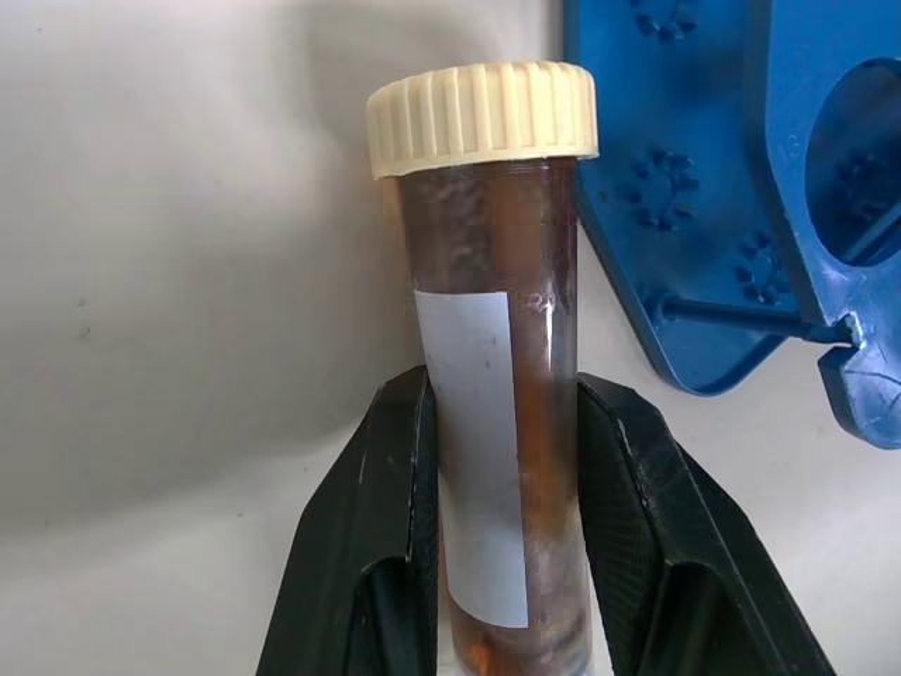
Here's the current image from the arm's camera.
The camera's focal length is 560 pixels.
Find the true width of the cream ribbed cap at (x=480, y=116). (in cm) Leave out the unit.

1.2

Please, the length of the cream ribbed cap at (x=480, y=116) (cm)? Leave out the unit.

3.2

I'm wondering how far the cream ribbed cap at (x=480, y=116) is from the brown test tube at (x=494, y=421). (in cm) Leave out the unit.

4.2

